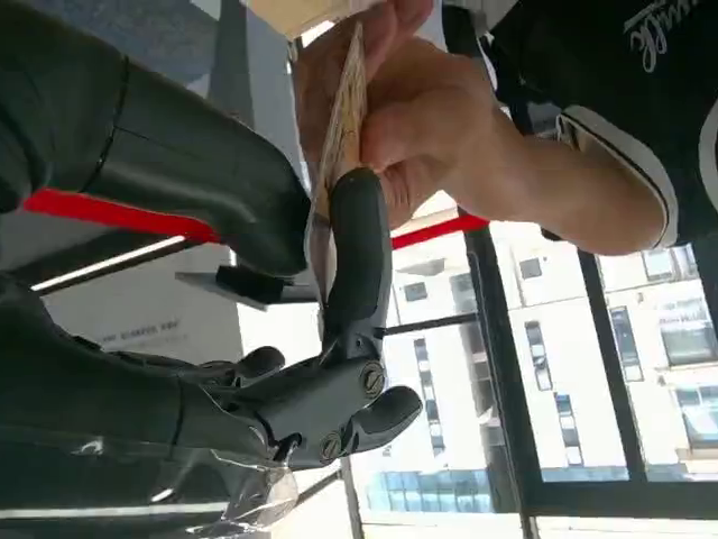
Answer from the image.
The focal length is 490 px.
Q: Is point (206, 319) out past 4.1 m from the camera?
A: no
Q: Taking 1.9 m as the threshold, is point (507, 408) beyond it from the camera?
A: yes
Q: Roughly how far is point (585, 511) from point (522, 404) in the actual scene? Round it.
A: 0.7 m
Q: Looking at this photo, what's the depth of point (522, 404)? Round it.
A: Its depth is about 3.2 m.
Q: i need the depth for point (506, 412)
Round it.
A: I'd estimate 3.1 m.
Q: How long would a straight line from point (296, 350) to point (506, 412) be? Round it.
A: Roughly 1.4 m.
